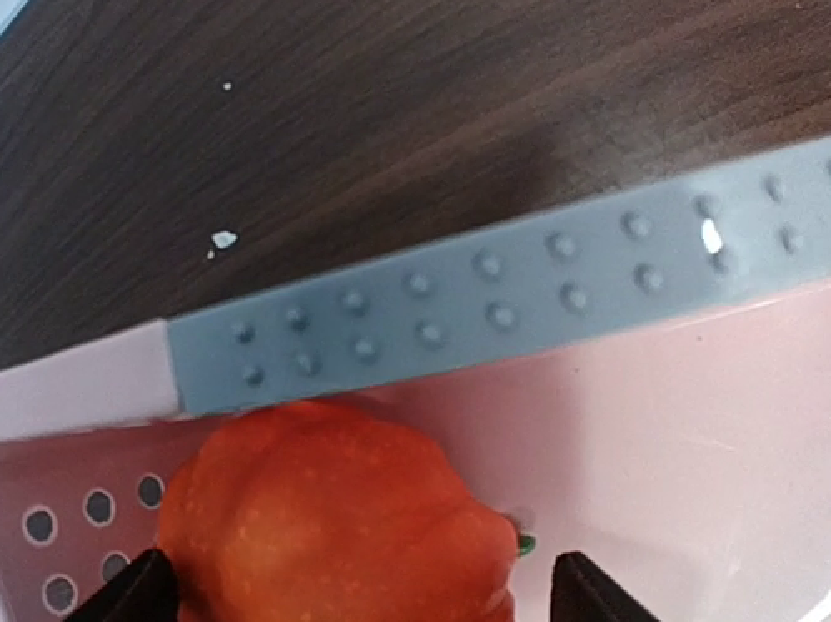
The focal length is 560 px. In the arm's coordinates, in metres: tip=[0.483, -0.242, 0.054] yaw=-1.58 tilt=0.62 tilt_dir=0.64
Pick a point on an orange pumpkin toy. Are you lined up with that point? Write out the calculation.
Orange pumpkin toy: pixel (333, 552)
Going straight down, the gripper lands at: (363, 587)
Error right in the image: about 0.002 m
Error up in the image: about 0.013 m
Image right, in the arm's axes = (cos(yaw), sin(yaw)) = (cos(-1.58), sin(-1.58)) = (-0.009, -1.000)
Image up, in the arm's axes = (-sin(yaw), cos(yaw)) = (1.000, -0.009)
Move = error right * image right + error up * image up = 0.002 * (-0.009, -1.000) + 0.013 * (1.000, -0.009) = (0.013, -0.002) m
New position = tip + move = (0.483, -0.242) + (0.013, -0.002) = (0.496, -0.244) m
Distance to move = sqrt(0.013^2 + (-0.002)^2) = 0.013 m
Lined up (within 0.02 m)? 0.013 < 0.02, so yes
